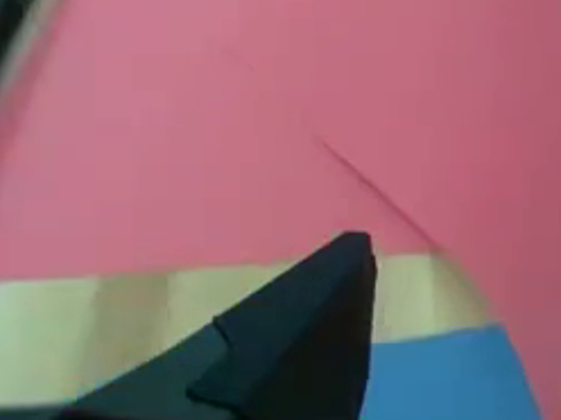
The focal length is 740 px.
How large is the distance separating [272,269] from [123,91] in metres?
0.14

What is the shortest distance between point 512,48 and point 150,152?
0.16 meters

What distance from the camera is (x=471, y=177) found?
26.0cm

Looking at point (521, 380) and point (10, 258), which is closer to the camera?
point (521, 380)

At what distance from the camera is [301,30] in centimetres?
34.6

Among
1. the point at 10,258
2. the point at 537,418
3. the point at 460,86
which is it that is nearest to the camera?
the point at 537,418

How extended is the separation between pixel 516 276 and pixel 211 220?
12.6 centimetres

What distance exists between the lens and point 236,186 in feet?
1.01

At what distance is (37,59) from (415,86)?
21.8 cm

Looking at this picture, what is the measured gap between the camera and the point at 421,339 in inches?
9.29

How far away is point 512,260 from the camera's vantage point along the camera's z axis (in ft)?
0.77

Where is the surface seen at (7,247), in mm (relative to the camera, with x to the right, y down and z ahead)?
(-110, 14, 343)

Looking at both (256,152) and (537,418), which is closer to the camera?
(537,418)

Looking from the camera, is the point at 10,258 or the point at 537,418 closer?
the point at 537,418

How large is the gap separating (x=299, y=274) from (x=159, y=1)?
1.126 ft

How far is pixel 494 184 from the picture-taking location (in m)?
0.25

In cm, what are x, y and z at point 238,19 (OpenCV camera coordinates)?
(-2.0, -9.5, 37.0)

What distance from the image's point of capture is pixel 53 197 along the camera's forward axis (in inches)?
13.77

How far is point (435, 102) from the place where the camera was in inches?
11.29

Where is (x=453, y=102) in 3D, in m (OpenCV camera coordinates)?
(0.068, -0.042, 0.283)

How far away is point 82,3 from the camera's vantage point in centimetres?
43.5

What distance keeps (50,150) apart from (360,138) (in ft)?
0.51

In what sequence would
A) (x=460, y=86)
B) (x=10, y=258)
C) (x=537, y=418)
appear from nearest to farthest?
(x=537, y=418), (x=460, y=86), (x=10, y=258)
